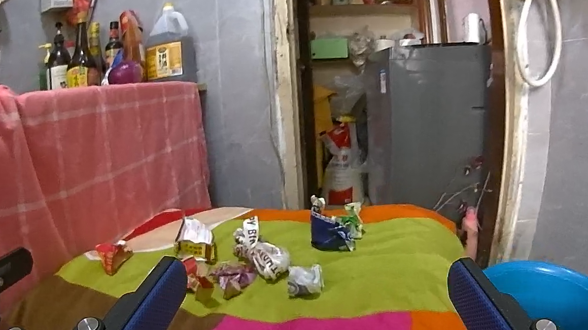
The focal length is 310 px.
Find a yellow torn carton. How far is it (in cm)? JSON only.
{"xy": [196, 240], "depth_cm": 37.8}
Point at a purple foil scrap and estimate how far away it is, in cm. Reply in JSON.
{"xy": [236, 277], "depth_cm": 32.5}
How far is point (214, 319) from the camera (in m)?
0.255
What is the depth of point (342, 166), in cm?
179.2
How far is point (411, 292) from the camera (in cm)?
26.7
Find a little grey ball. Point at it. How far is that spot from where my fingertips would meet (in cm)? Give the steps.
Where the fingertips would meet: pixel (316, 254), depth: about 12.9 cm
Little grey ball: pixel (305, 281), depth: about 28.7 cm
Ahead = object depth - fingertip depth = 28.7 - 12.9 = 15.8 cm
Right of the fingertips: about -0.9 cm
Down from the fingertips: about 7.1 cm
Straight-line distance = sqrt(ahead^2 + right^2 + down^2) = sqrt(15.8^2 + (-0.9)^2 + 7.1^2) = 17.3 cm
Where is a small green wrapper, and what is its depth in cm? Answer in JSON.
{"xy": [353, 221], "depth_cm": 41.0}
